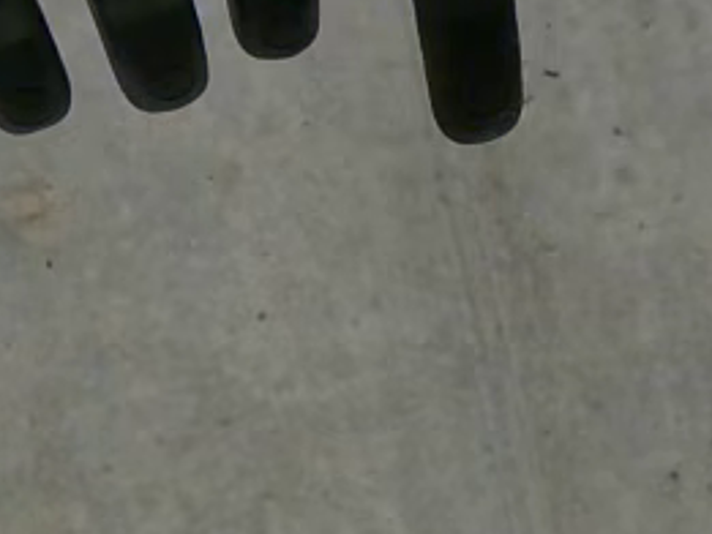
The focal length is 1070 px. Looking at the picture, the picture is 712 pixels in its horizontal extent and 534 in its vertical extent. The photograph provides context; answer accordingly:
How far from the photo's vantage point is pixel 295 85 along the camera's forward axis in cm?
66.9

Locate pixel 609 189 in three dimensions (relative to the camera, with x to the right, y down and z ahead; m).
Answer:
(0.165, -0.050, 0.692)

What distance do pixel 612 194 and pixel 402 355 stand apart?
173 millimetres

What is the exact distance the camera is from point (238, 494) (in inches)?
25.46

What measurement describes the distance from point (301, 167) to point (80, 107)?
130 mm

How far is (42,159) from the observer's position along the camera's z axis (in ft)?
2.121

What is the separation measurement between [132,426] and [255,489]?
81 mm

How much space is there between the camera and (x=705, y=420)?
690 millimetres

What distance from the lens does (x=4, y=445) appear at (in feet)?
2.072

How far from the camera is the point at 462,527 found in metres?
0.663

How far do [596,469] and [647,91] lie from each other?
0.250 metres

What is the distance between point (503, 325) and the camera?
2.219 feet

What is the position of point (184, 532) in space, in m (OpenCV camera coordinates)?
(-0.102, 0.160, 0.640)

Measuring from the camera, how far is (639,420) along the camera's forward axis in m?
0.684

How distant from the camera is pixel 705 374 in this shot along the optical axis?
27.25 inches

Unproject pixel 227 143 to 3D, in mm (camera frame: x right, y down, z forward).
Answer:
(-74, -72, 661)

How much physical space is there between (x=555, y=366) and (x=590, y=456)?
0.209 ft

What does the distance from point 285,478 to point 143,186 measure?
0.192m
